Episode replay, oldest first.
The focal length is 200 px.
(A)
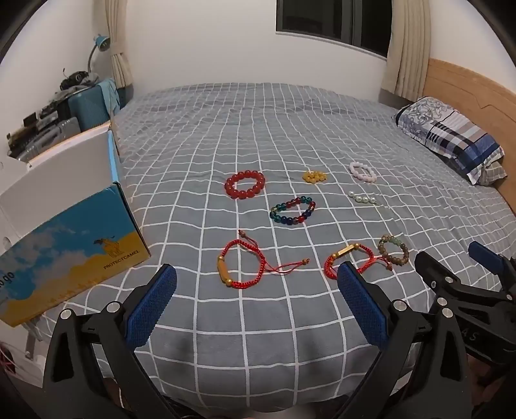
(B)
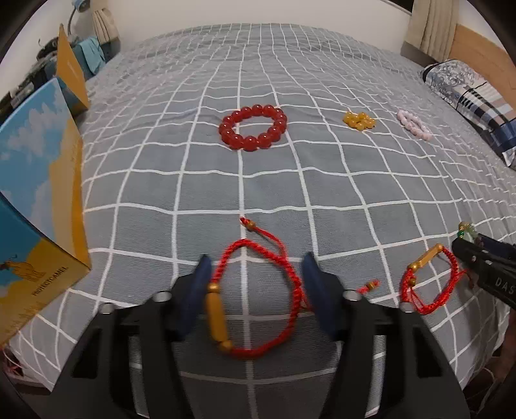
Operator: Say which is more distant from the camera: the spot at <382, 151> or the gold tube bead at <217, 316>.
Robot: The spot at <382, 151>
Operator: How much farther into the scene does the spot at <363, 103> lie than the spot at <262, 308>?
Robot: 15.1 centimetres
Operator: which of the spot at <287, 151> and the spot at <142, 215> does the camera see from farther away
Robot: The spot at <287, 151>
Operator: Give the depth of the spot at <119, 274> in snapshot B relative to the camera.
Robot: 10.1 centimetres
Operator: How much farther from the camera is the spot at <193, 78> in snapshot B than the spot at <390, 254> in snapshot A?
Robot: 6.1 centimetres
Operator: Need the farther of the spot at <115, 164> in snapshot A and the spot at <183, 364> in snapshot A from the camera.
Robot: The spot at <115, 164> in snapshot A
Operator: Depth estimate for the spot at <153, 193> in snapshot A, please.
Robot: 31.3 centimetres
